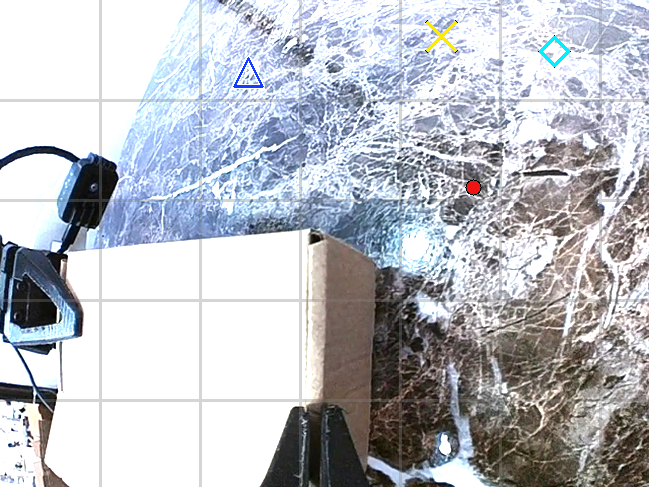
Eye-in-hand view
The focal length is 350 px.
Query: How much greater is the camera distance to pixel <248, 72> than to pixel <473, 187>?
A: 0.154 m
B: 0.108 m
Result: A: 0.154 m
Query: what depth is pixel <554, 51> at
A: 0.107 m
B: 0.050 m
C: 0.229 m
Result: A: 0.107 m
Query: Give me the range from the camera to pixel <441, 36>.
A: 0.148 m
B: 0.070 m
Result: A: 0.148 m
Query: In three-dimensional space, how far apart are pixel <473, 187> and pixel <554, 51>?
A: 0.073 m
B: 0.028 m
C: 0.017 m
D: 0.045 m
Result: A: 0.073 m
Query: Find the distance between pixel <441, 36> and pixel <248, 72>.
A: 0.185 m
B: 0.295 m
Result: A: 0.185 m
